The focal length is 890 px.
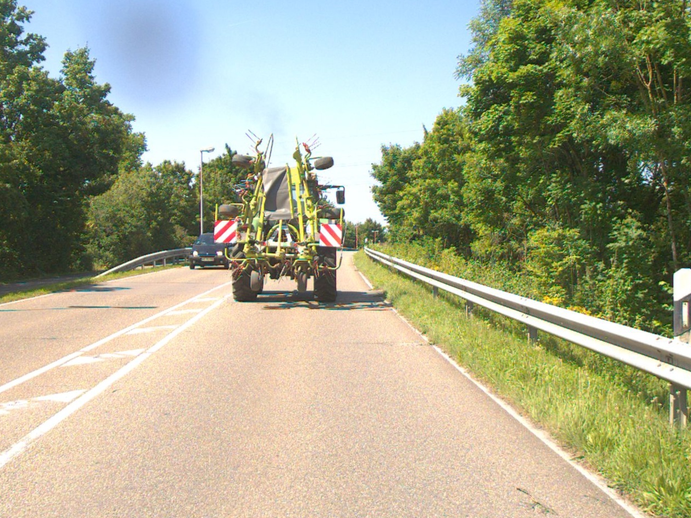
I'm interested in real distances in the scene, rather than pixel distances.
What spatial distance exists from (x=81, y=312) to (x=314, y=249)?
14.9 feet

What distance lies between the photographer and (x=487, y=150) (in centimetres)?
2387

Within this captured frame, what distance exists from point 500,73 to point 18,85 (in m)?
23.1

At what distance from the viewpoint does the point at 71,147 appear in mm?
41097

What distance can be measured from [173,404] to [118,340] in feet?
15.5

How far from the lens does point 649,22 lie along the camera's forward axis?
17.3m

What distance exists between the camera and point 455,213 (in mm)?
47633

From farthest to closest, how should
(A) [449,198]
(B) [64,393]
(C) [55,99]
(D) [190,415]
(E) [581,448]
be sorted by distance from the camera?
(A) [449,198] → (C) [55,99] → (B) [64,393] → (D) [190,415] → (E) [581,448]

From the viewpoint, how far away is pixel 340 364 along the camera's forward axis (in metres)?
10.3

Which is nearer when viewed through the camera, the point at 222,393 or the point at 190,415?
the point at 190,415

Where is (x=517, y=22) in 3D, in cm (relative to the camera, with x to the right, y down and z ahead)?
(437, -572, 2256)

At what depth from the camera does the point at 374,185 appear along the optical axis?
64.5 m

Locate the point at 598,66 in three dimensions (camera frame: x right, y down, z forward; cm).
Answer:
(484, -351, 1711)

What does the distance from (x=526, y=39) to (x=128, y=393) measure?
1596 cm

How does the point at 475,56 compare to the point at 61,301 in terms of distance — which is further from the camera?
the point at 475,56

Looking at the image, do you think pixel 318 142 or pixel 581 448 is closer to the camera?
pixel 581 448

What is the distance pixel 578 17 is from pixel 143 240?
4252cm

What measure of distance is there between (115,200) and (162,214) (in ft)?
19.4

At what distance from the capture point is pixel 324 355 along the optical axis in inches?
433

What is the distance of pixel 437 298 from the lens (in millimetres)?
17796

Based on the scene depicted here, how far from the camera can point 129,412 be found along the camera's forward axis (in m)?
7.35

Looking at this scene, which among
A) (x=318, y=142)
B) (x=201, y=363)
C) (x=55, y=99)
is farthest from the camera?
(x=55, y=99)

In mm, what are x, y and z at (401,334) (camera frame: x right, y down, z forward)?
(840, 1069, 13357)
